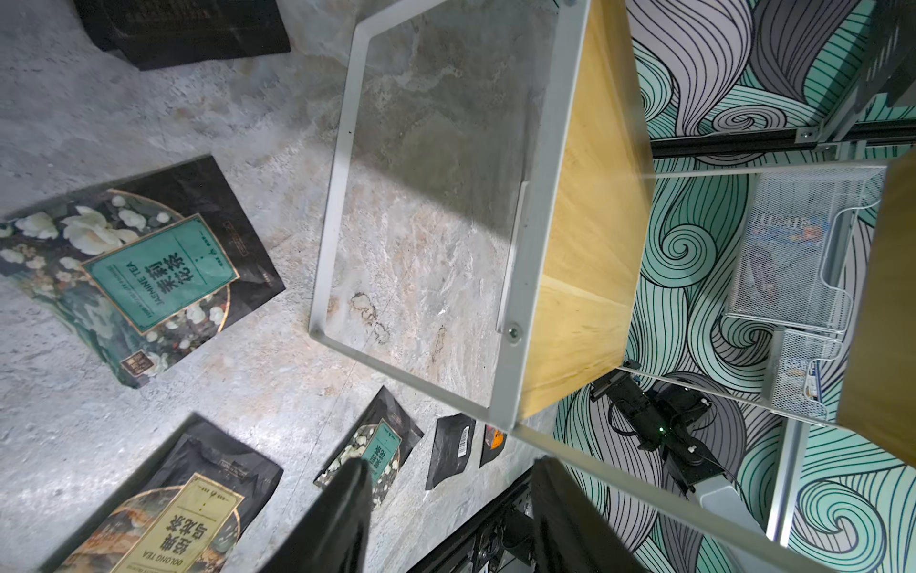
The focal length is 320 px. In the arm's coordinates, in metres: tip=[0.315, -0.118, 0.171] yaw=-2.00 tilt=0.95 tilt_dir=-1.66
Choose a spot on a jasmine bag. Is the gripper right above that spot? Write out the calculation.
Jasmine bag: pixel (149, 268)
Going straight down, the gripper lands at: (236, 349)
Error right in the image ≈ -0.034 m
Error up in the image ≈ 0.049 m
Image right, in the arm's axes = (cos(yaw), sin(yaw)) = (cos(-2.00), sin(-2.00)) = (-0.416, -0.909)
Image up, in the arm's axes = (-sin(yaw), cos(yaw)) = (0.909, -0.416)
Move = error right × image right + error up × image up = -0.034 × (-0.416, -0.909) + 0.049 × (0.909, -0.416) = (0.059, 0.011) m
Target = tip + move = (0.315, -0.118) + (0.059, 0.011) = (0.374, -0.107) m
Distance to move = √(0.059² + 0.011²) = 0.060 m
Lined up (within 0.02 m)? 0.060 ≥ 0.02, so no
